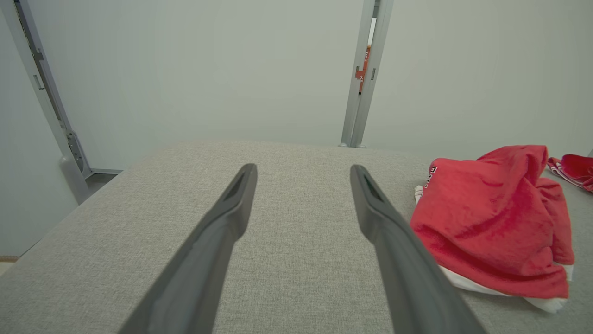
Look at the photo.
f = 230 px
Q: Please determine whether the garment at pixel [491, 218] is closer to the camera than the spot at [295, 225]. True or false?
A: true
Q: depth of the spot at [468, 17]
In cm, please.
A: approximately 62.6 centimetres
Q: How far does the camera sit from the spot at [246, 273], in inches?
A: approximately 8.6 inches
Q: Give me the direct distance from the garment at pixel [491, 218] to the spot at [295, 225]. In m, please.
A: approximately 0.196 metres
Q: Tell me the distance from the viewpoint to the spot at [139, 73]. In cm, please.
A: approximately 69.9 centimetres
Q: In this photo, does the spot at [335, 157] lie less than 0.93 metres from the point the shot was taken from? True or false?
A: true
